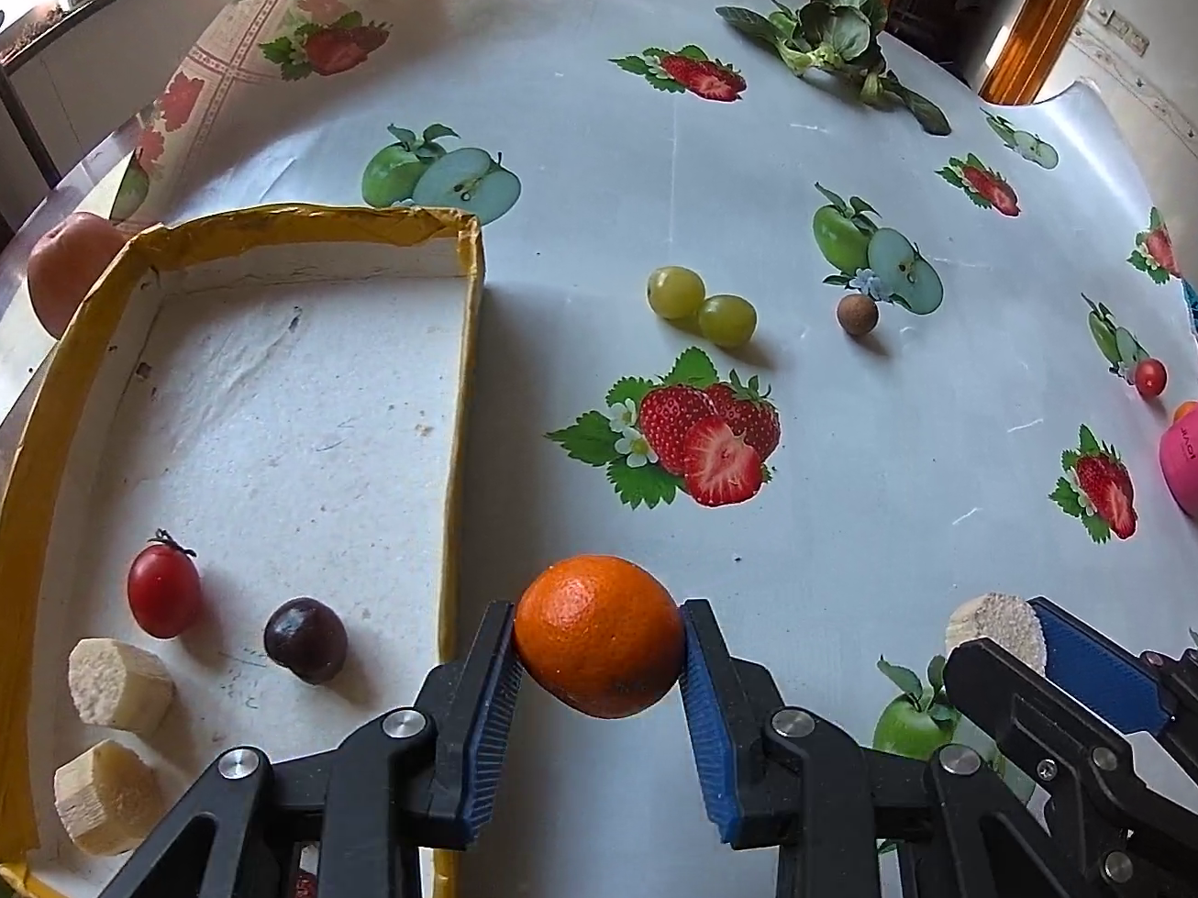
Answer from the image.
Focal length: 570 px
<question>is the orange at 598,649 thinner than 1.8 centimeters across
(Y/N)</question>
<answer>N</answer>
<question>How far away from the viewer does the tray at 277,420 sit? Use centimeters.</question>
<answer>20.8 centimeters.</answer>
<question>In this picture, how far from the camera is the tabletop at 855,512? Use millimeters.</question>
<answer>217 millimeters, roughly.</answer>
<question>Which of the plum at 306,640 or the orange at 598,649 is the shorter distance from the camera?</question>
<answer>Pretty sure it's the orange.</answer>
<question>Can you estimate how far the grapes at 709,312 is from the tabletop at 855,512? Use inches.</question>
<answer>Just about 4.2 inches.</answer>
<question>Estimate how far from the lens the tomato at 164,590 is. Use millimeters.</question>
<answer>It's roughly 149 millimeters from the lens.</answer>
